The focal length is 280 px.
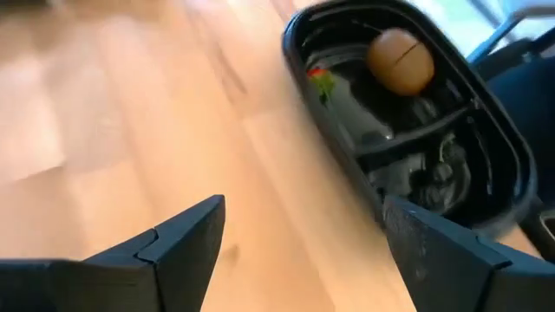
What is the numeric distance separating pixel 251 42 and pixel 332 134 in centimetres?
14.6

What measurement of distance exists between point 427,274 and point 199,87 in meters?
0.239

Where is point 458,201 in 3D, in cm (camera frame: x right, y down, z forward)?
(15.3, 3.7, 23.9)

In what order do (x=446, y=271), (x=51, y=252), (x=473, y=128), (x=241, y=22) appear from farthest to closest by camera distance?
(x=241, y=22) → (x=473, y=128) → (x=51, y=252) → (x=446, y=271)

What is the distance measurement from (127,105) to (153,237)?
0.215m

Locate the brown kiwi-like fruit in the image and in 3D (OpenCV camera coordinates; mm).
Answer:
(399, 59), at (107, -90, 251)

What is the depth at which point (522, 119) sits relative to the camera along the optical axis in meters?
0.555

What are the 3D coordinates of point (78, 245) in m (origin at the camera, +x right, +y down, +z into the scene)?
(-0.142, 0.061, 0.196)

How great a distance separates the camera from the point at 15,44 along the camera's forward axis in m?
0.250

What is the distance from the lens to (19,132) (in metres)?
0.222

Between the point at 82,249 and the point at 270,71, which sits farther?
the point at 270,71

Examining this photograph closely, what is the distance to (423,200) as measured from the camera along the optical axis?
239mm

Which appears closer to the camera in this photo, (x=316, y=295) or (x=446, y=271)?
(x=446, y=271)

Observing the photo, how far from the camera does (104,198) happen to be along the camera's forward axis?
0.695 ft

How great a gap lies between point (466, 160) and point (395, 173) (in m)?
0.063

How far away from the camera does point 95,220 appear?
8.07 inches

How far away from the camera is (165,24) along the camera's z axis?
0.932 ft

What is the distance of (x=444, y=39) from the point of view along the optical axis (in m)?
0.249
